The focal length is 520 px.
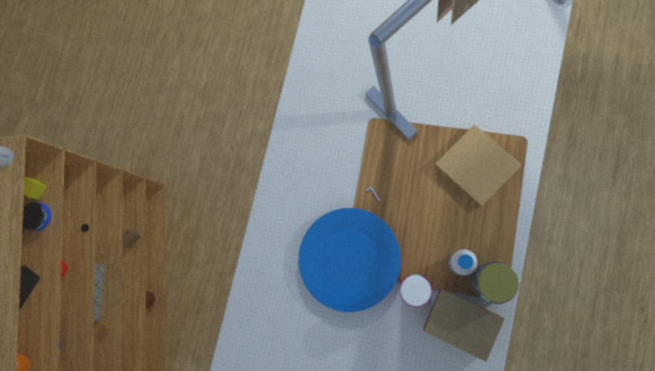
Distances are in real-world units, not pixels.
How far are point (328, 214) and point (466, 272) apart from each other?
34.6cm

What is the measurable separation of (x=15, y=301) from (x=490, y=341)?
1198 mm

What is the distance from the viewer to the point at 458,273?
3.557 ft

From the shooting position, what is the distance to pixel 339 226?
4.077 ft

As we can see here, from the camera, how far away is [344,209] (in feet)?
4.057

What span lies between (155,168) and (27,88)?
790 mm

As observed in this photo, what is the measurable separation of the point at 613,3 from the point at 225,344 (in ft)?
6.284

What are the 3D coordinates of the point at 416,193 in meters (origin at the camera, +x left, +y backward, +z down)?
(-0.210, -1.231, 0.019)

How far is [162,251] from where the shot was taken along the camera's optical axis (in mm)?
2198

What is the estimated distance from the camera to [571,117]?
1998mm

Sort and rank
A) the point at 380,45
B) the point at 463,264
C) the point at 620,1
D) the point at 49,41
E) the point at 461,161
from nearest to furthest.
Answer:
the point at 380,45 → the point at 463,264 → the point at 461,161 → the point at 620,1 → the point at 49,41

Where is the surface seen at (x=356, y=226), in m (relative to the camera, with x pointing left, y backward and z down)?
(-0.068, -1.236, 0.096)

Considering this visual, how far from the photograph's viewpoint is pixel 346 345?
120.3cm

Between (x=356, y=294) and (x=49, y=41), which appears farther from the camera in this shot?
(x=49, y=41)

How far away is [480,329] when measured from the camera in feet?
3.499

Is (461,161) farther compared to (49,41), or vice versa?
(49,41)

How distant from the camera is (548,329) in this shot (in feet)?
6.192

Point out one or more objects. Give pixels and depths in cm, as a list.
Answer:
- jar (415, 291): 107.9 cm
- plate (349, 260): 122.9 cm
- bottle (463, 262): 104.4 cm
